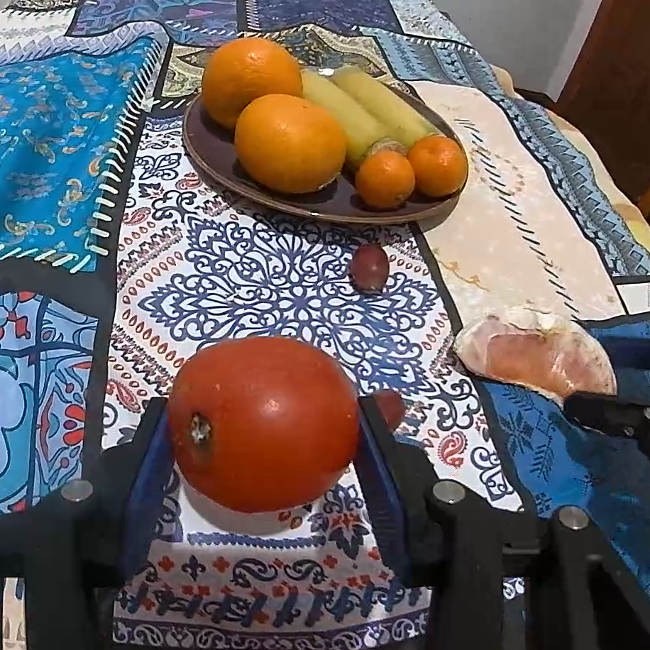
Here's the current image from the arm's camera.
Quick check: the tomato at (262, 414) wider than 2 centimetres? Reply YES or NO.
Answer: YES
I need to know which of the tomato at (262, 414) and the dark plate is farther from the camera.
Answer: dark plate
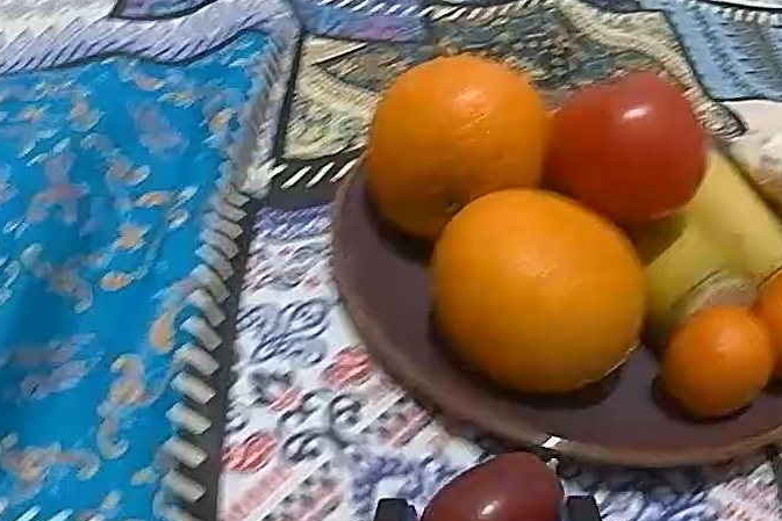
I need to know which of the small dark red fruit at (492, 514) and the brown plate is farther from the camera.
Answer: brown plate
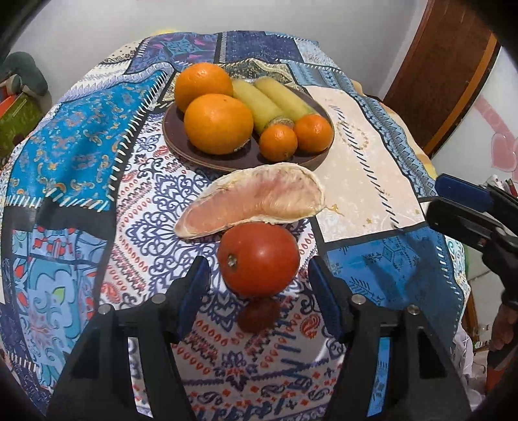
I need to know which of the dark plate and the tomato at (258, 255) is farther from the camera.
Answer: dark plate
